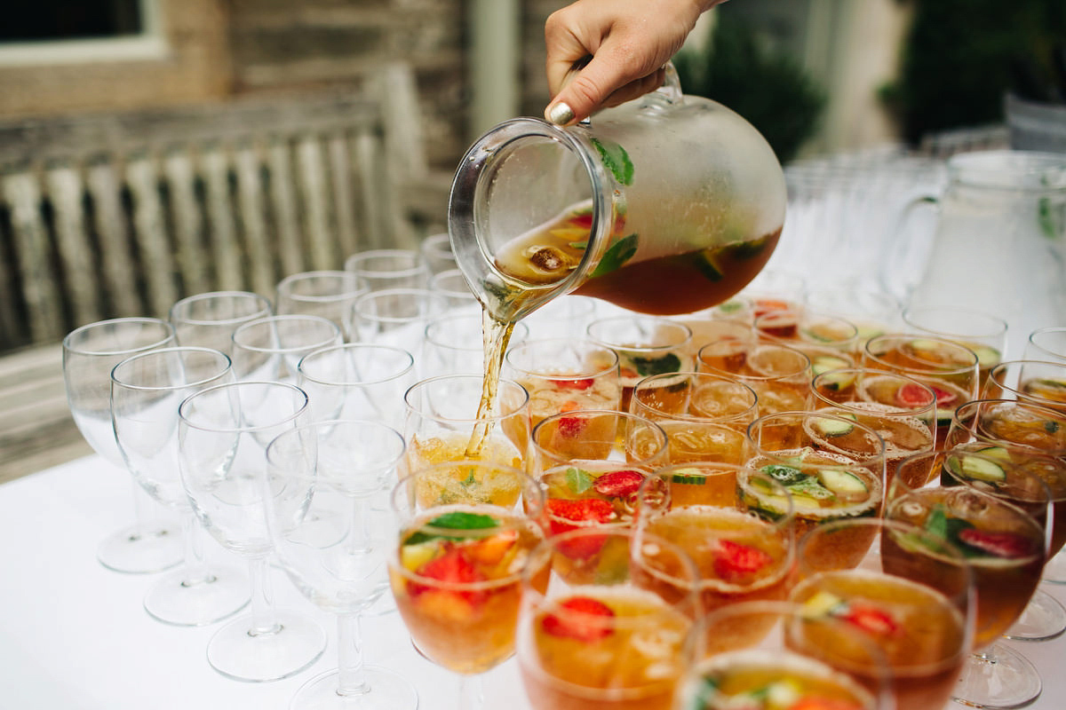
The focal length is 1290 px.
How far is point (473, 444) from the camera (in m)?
0.685
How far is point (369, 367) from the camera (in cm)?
81.3
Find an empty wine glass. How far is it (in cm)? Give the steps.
Position in the image: (242, 519)
Edge pixels: (227, 385), (266, 679)
Apparent size = sqrt((266 - 227)**2 + (679 - 385)**2) = 297 px
Real size ~ 15.2 cm
Distance from the camera = focal length * real size / apparent size = 1290 * 15.2 / 297 = 66.0 cm
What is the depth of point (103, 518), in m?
0.786
